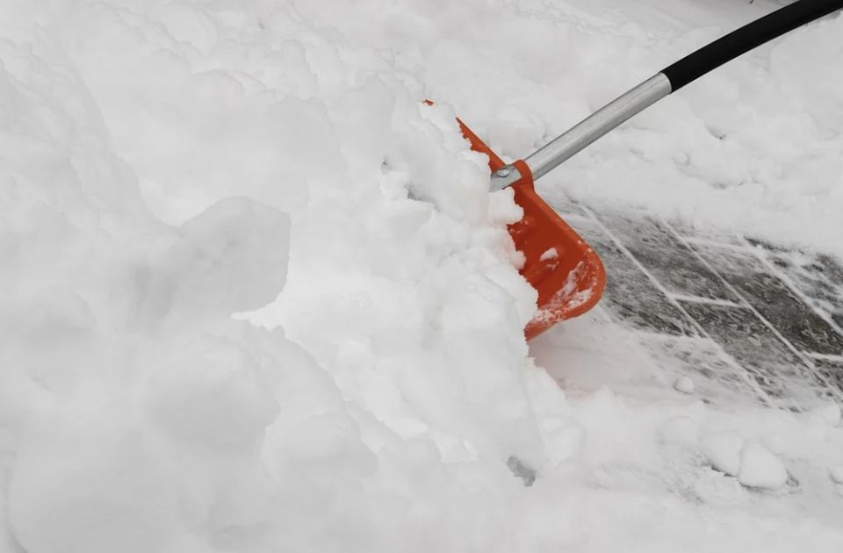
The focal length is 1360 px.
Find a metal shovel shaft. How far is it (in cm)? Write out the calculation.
Location: (598, 124)
Opposite edges: (529, 169), (668, 80)
Size in pixels = √((668 − 529)² + (169 − 80)²) = 165 px
True size ≈ 29.1 cm
Depth = focal length × true size / size in pixels = 1360 × 29.1 / 165 = 239.9 cm
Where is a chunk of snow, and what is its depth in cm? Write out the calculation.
Location: (760, 467)
Opposite edges: (741, 451), (783, 484)
Size in pixels = √((783 − 741)² + (484 − 451)²) = 53 px
True size ≈ 8.0 cm
Depth = focal length × true size / size in pixels = 1360 × 8.0 / 53 = 205.3 cm
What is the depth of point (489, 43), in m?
3.06
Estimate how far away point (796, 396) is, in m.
2.26
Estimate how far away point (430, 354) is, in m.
1.78
